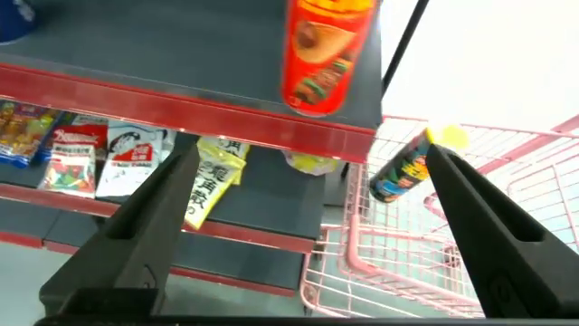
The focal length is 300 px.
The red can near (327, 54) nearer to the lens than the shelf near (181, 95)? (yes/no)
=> yes
